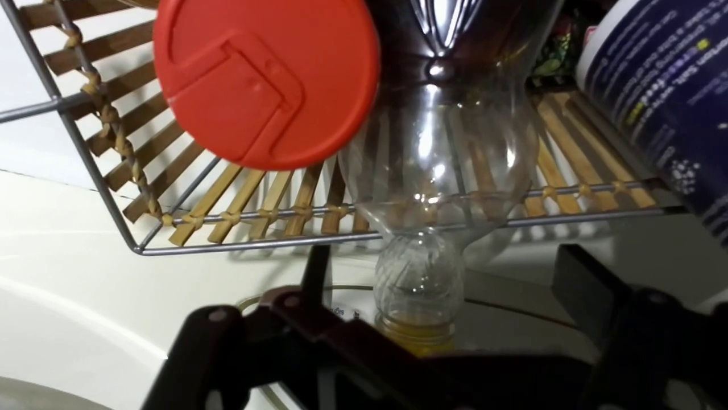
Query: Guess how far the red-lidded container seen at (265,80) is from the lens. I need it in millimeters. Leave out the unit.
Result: 121
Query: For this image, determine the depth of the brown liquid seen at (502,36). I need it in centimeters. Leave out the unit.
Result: 15.2
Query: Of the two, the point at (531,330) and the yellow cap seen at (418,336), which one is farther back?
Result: point at (531,330)
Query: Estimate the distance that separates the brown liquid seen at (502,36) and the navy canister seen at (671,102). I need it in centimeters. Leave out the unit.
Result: 6.4
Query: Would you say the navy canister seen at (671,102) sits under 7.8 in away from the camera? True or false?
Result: true
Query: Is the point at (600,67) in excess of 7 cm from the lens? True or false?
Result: true
